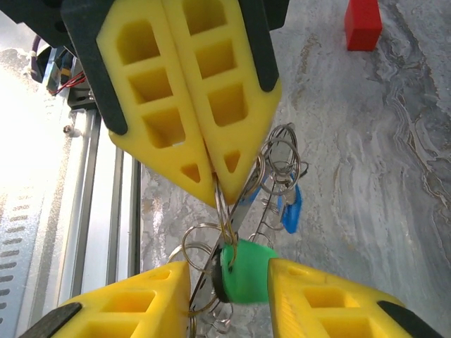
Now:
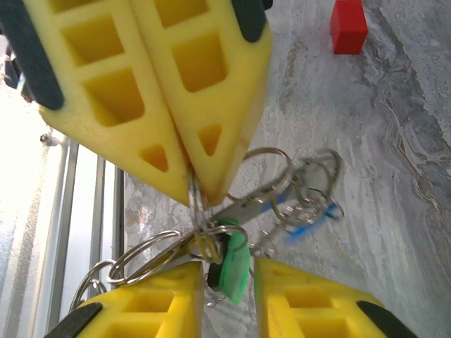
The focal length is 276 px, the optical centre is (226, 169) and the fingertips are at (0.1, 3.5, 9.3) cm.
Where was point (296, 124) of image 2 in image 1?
[307, 119]
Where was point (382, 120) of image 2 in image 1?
[394, 117]
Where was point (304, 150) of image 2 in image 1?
[315, 145]
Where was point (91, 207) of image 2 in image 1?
[110, 195]
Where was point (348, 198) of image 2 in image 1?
[356, 192]
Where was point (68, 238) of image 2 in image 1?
[89, 223]
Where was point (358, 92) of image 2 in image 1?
[370, 89]
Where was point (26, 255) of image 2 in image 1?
[51, 238]
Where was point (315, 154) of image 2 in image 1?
[325, 149]
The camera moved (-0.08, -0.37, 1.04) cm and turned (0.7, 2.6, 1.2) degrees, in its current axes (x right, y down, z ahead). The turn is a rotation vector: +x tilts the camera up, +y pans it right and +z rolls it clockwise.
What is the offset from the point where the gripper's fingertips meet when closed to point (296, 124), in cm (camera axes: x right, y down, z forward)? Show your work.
Same point in image 1: (307, 119)
Lens distortion: small
Corrected for the turn = (307, 119) rotated by (-0.7, -2.6, -1.2) degrees = (292, 122)
Disparity in x = 292 - 296 = -4 px, too small to triangulate
Depth ≈ 27.4 cm
Right of the camera = (x - centre x) * depth / focal length = (296 - 226) * 27.4 / 276 = 6.9 cm
Down from the camera = (y - centre y) * depth / focal length = (124 - 169) * 27.4 / 276 = -4.5 cm
Offset = (right, down, depth) - fingertips = (6.9, -4.5, 27.4) - (0.1, 3.5, 9.3) = (6.8, -8.0, 18.1) cm
If I closed now, would that point be between the fingertips? no
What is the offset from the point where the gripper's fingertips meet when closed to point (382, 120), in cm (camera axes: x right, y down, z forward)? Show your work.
Same point in image 1: (394, 117)
Lens distortion: small
Corrected for the turn = (394, 117) rotated by (-0.7, -2.6, -1.2) degrees = (376, 119)
Disparity in x = 376 - 382 = -6 px, too small to triangulate
Depth ≈ 26.8 cm
Right of the camera ≈ 15.4 cm
Down from the camera ≈ -4.8 cm
Offset = (right, down, depth) - fingertips = (15.4, -4.8, 26.8) - (0.1, 3.5, 9.3) = (15.3, -8.3, 17.5) cm
If I closed now, would that point be between the fingertips? no
